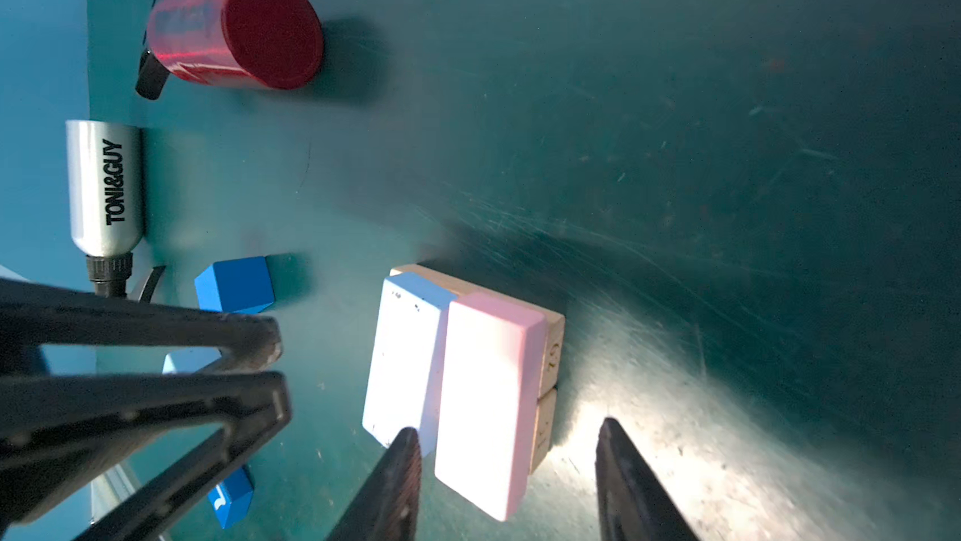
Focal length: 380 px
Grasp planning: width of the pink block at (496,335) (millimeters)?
32 mm
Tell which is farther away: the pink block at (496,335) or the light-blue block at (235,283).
The light-blue block
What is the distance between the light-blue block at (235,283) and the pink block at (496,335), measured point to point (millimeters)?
193 mm
